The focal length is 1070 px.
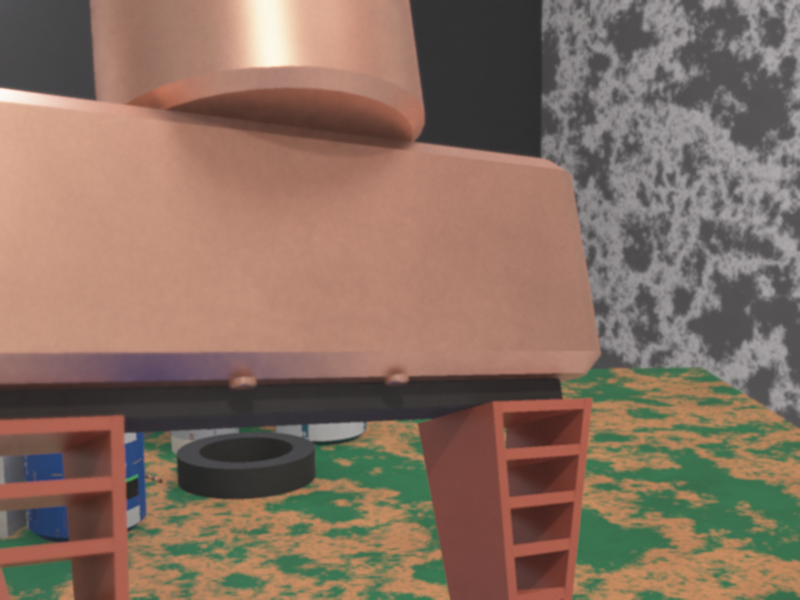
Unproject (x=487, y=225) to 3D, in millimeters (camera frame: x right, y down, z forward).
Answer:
(19, -16, 233)

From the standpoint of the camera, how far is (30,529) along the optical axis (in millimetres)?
735

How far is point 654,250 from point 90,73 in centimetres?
215.6

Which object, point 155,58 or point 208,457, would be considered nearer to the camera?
point 155,58

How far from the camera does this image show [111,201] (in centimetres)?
18.7

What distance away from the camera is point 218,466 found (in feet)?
2.69

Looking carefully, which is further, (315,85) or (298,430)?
(298,430)

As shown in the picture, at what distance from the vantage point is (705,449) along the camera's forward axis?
0.94 metres

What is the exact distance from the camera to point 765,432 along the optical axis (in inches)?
39.16

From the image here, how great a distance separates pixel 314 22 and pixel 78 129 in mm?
48

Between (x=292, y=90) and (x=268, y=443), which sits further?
(x=268, y=443)

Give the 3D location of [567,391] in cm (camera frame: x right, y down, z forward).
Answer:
(18.5, 10.1, 117.8)

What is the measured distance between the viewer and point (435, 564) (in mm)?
681

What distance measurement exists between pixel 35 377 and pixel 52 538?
59.6 cm

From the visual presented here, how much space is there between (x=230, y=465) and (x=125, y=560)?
0.66 metres

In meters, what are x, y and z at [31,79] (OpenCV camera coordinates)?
(-1.216, -0.728, 3.523)

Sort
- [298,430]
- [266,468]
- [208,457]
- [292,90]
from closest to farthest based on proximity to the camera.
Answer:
[292,90]
[266,468]
[208,457]
[298,430]

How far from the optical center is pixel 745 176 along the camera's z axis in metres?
3.68

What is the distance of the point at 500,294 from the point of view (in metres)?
0.23

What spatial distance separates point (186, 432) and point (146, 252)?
0.77m

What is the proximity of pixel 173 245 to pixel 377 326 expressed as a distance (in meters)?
0.04

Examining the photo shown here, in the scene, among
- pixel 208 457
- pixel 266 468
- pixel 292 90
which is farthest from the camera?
pixel 208 457

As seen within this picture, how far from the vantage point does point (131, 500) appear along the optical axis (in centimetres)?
74.0
